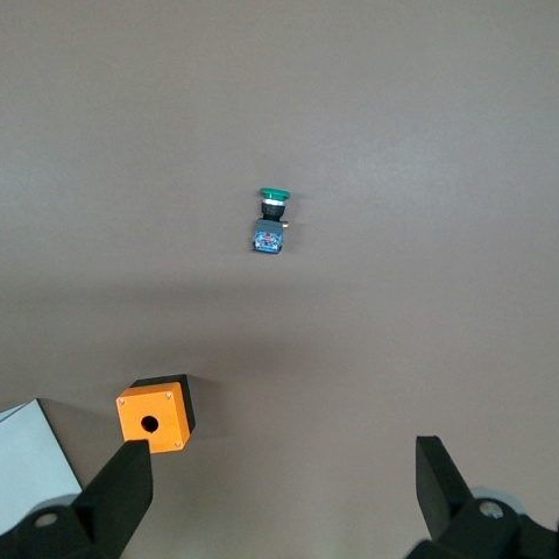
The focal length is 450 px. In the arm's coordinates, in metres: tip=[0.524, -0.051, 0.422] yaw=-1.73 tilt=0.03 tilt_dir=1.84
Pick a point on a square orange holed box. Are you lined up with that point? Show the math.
Square orange holed box: at (154, 408)
Where the gripper would land: (312, 284)
Offset right in the image ~ -0.195 m
Offset up in the image ~ -0.144 m
Image right, in the arm's axes = (cos(yaw), sin(yaw)) = (cos(-1.73), sin(-1.73)) = (-0.159, -0.987)
Image up, in the arm's axes = (-sin(yaw), cos(yaw)) = (0.987, -0.159)
Move = offset right * image right + offset up * image up = -0.195 * (-0.159, -0.987) + (-0.144) * (0.987, -0.159) = (-0.111, 0.215) m
New position = tip + move = (0.524, -0.051) + (-0.111, 0.215) = (0.413, 0.164) m
Distance to move = sqrt((-0.111)**2 + 0.215**2) = 0.242 m
Lined up (within 0.02 m)? 0.242 >= 0.02, so no
